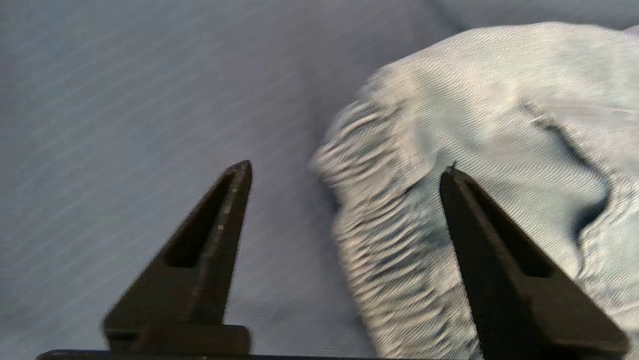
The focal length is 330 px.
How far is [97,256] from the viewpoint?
13.0 centimetres

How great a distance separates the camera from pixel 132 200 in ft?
0.44

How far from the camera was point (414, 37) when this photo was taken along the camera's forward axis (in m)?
0.19

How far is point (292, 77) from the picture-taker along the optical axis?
0.16 metres

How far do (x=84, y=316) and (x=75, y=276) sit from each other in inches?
0.63

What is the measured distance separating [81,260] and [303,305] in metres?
0.09

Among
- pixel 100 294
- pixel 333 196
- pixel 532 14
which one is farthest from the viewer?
pixel 532 14

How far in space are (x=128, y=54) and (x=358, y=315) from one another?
0.524ft

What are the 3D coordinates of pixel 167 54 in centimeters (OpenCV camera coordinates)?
(-6.8, -5.7, 14.3)

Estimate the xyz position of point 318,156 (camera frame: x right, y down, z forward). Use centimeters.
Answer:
(-0.1, -1.3, 16.0)

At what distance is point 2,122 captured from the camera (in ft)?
0.41

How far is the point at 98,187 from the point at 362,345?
14.0 cm

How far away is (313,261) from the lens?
0.507 feet

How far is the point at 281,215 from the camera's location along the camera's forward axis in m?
0.15

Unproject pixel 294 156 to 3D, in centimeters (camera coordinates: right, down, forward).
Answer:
(-1.3, -1.3, 15.7)

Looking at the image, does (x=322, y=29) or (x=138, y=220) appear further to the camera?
(x=322, y=29)

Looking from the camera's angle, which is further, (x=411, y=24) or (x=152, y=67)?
(x=411, y=24)

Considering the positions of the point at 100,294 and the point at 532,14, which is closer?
the point at 100,294

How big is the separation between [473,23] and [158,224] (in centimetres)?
21.1

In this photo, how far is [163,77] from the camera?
5.60 inches

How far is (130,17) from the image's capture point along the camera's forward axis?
0.14 m

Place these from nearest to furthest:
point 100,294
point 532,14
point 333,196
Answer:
point 100,294, point 333,196, point 532,14

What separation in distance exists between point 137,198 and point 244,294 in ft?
0.20
